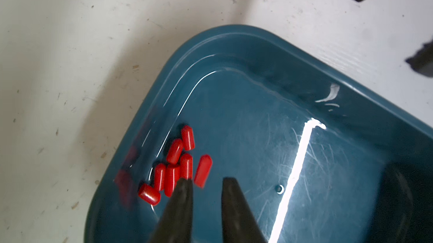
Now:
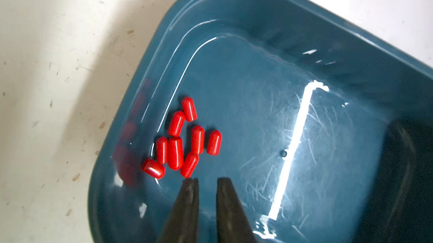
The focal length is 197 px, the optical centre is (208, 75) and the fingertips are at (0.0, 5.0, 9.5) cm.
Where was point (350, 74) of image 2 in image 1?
[347, 116]
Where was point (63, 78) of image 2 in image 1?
[70, 107]
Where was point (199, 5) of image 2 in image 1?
[202, 47]
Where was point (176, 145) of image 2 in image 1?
[173, 173]
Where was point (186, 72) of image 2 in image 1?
[187, 102]
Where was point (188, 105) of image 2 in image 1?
[187, 134]
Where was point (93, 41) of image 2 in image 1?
[101, 74]
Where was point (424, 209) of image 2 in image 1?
out of view
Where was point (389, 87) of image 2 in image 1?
[385, 133]
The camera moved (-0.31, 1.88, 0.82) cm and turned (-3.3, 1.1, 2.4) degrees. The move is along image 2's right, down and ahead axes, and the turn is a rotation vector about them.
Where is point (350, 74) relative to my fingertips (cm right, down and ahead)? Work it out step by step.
Match in image 1: (347, 116)
Lens distortion: small
With the camera's turn undone = (347, 116) rotated by (3.3, -1.1, -2.4) degrees = (341, 98)
Shift in y = 98 - 74 = 24 px
Pixels from centre = 98 - 75 = 23 px
Depth = (focal length · move down - pixels from centre · move ahead) / shift = (197 · 1.88 - 23 · 0.82) / 24 = (370.36 - 18.86) / 24 = 351.5 / 24 = 14.6 cm
Right of the camera = (x - centre x) · depth / focal length = (350 - 208) · 14.6 / 197 = 10.5 cm
Down from the camera = (y - centre y) · depth / focal length = (74 - 75) · 14.6 / 197 = -0.1 cm
From the fingertips = (right, down, depth) - fingertips = (10.5, -0.1, 14.6) - (0.0, 5.0, 9.5) = (10.5, -5.1, 5.1) cm
Between the fingers? no
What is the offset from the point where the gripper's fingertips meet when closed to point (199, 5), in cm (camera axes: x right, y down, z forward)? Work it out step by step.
Match in image 1: (202, 47)
Lens distortion: small
With the camera's turn undone = (202, 47) rotated by (3.3, -1.1, -2.4) degrees = (197, 36)
Shift in y = 36 - 5 = 31 px
Pixels from centre = 36 - 75 = -39 px
Depth = (focal length · move down - pixels from centre · move ahead) / shift = (197 · 1.88 - (-39) · 0.82) / 31 = (370.36 - (-31.98)) / 31 = 402.34 / 31 = 13.0 cm
Right of the camera ≈ -0.6 cm
Down from the camera ≈ -4.3 cm
From the fingertips = (right, down, depth) - fingertips = (-0.6, -4.3, 13.0) - (0.0, 5.0, 9.5) = (-0.6, -9.3, 3.5) cm
Between the fingers? no
